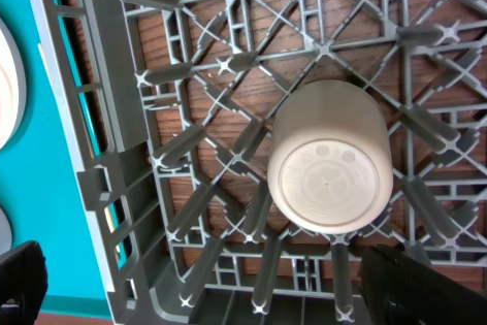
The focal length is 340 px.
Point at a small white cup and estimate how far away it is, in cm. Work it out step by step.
Location: (331, 160)
Edge pixels: (270, 157), (390, 157)
Size in pixels = 390 - 270 = 120 px
Real size ≈ 5.3 cm
Distance from the camera = focal length · real size / size in pixels = 340 · 5.3 / 120 = 15.0 cm
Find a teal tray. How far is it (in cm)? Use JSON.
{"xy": [26, 179], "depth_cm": 38.0}
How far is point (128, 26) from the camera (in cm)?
27.5
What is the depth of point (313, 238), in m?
0.283
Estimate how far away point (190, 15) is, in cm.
25.6
